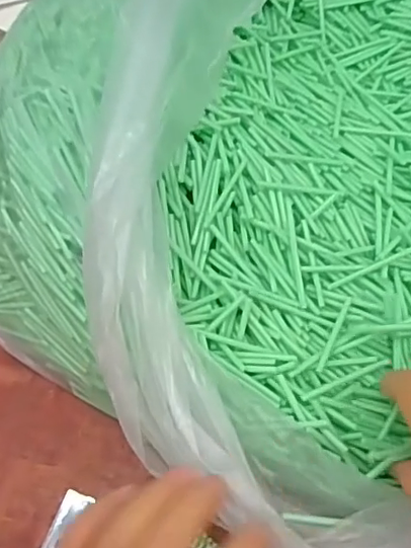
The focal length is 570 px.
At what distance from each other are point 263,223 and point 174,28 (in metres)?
0.14

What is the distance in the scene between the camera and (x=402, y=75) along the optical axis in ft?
1.51

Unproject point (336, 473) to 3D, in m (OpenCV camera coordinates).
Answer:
(0.073, 0.110, 0.312)

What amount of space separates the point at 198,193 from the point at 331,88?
6.35 inches

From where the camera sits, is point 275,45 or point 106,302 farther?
point 275,45

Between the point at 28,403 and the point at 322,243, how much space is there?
25.0 centimetres

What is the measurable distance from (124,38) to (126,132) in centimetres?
7.7

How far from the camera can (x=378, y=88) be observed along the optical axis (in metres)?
0.46

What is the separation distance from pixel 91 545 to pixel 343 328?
19.1 centimetres

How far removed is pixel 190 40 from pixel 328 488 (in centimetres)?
28.7

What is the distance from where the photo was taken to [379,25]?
0.48 metres

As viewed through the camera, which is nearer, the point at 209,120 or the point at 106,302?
the point at 106,302

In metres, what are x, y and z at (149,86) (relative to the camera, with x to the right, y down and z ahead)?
(-0.034, -0.114, 0.346)

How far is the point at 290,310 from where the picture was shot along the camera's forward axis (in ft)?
1.16

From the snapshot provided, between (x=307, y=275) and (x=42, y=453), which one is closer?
(x=307, y=275)

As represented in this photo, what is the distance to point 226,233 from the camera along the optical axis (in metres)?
0.37

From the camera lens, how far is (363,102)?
44.6 centimetres

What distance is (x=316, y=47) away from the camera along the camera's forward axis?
0.48 meters

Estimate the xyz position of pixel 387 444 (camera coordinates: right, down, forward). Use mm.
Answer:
(102, 95, 316)

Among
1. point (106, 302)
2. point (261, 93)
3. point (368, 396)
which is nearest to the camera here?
point (106, 302)

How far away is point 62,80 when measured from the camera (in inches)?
15.91

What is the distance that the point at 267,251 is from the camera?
0.37m

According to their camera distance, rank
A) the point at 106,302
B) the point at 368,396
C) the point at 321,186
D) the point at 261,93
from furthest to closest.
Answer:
the point at 261,93 → the point at 321,186 → the point at 368,396 → the point at 106,302
